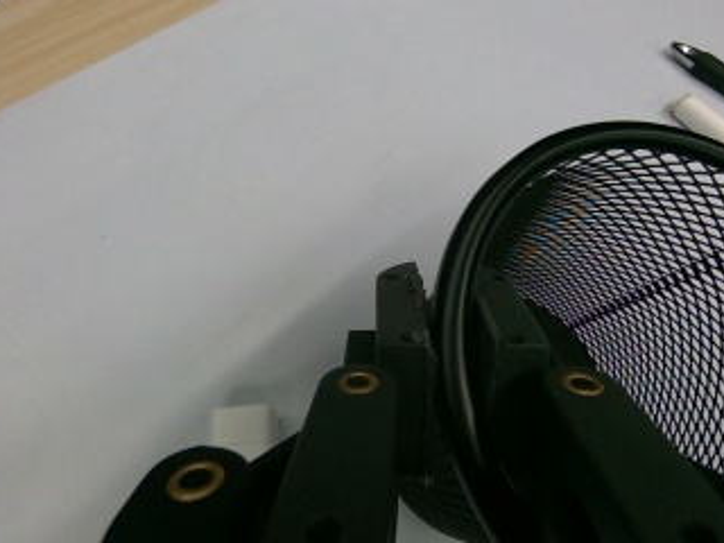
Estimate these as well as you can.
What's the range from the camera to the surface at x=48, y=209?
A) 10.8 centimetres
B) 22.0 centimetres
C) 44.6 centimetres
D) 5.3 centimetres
B
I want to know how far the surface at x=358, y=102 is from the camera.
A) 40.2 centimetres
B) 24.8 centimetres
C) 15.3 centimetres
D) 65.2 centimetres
B
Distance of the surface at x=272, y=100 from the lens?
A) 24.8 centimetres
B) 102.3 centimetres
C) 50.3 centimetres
A
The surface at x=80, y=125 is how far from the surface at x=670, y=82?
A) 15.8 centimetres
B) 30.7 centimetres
B
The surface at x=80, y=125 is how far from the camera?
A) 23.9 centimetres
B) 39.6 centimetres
A
